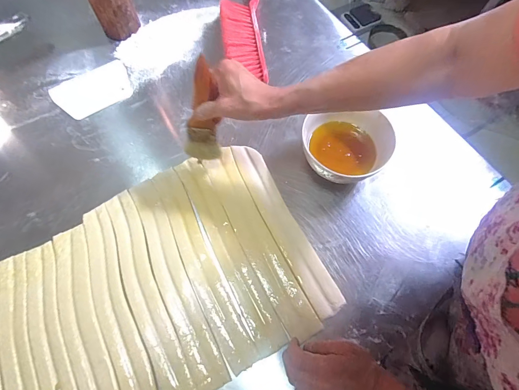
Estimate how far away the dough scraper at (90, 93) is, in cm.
62.0
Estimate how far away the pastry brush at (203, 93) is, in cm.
45.1
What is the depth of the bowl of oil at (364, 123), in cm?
53.0
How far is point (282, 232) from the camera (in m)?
0.502
